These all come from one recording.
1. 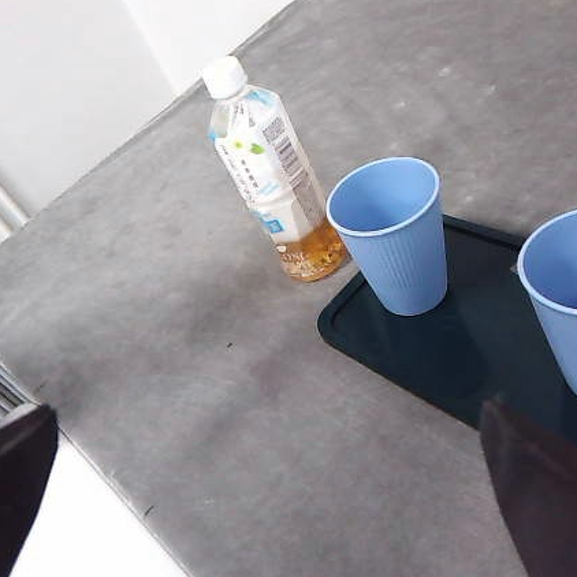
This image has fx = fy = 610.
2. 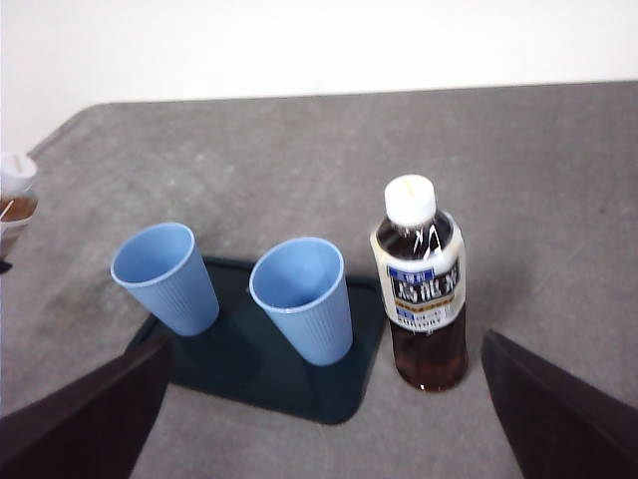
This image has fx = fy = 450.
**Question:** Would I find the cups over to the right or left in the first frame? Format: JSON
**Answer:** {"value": "right"}

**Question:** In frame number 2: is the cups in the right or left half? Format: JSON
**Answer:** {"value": "left"}

